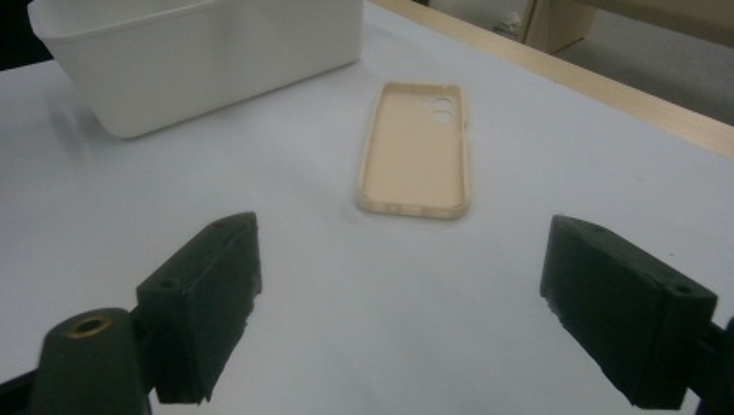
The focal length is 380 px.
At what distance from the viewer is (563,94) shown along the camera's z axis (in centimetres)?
37.4

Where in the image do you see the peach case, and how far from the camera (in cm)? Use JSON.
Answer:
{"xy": [418, 149], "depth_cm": 31.5}

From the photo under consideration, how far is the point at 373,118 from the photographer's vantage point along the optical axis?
336 mm

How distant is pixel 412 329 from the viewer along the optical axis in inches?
8.30

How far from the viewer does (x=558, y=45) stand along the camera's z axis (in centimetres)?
189.6

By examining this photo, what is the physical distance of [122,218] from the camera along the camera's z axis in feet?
0.878

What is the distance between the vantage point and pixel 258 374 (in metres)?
0.195

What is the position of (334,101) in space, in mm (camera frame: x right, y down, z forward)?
(-31, -104, 368)

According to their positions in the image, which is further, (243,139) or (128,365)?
(243,139)

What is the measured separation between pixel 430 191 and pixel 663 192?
17.5cm

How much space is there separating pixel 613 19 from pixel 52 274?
276.8 centimetres

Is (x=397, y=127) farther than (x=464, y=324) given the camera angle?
Yes

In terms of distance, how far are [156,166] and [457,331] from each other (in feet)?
0.861

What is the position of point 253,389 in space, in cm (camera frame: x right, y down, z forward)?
(-5.7, 9.3, 19.0)

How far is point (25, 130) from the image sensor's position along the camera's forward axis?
338 mm

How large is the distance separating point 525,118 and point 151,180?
325 millimetres

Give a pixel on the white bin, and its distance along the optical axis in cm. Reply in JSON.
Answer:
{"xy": [186, 52], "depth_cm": 30.6}

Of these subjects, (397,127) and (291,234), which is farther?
(397,127)

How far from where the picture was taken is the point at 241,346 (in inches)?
8.07
